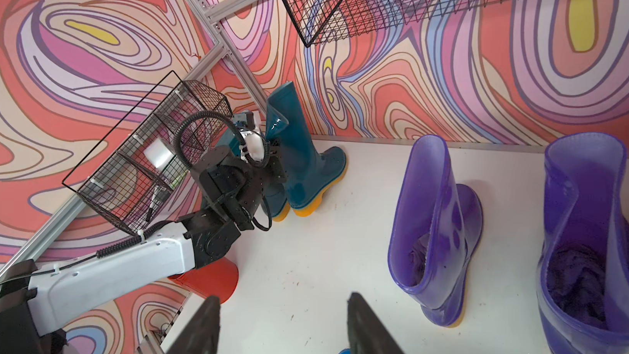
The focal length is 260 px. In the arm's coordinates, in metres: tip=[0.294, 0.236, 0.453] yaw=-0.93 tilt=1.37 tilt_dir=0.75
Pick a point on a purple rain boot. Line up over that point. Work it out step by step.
Purple rain boot: at (437, 227)
Going straight down, the gripper lands: below the picture
Offset right in the picture ≈ 0.081 m
Offset up in the picture ≈ 0.118 m
Picture right, in the arm's axes = (cos(yaw), sin(yaw)) = (cos(-0.93), sin(-0.93)) = (0.598, -0.802)
Picture up, in the arm's axes = (-sin(yaw), cos(yaw)) = (0.802, 0.598)
Move = offset right * picture right + offset up * picture up = 0.081 * (0.598, -0.802) + 0.118 * (0.802, 0.598) = (0.143, 0.006) m
Target = tip + move = (0.294, 0.236) + (0.143, 0.006) = (0.437, 0.242) m
Length of the move = sqrt(0.143^2 + 0.006^2) = 0.143 m
Already lined up (within 0.02 m)? 0.143 >= 0.02, so no
